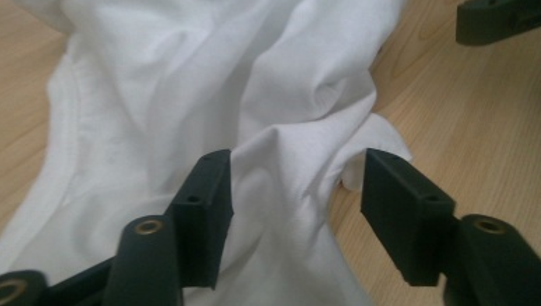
Out of pixel column 248, row 180 and pixel column 530, row 268, the one further from the camera is pixel column 248, row 180.
Pixel column 78, row 94 has a depth from the camera of 0.16m.
Measured from the camera, pixel column 502, row 234 is 0.06m away.
Pixel column 401, row 51 is farther from the camera than pixel column 280, row 255 by 0.10m.
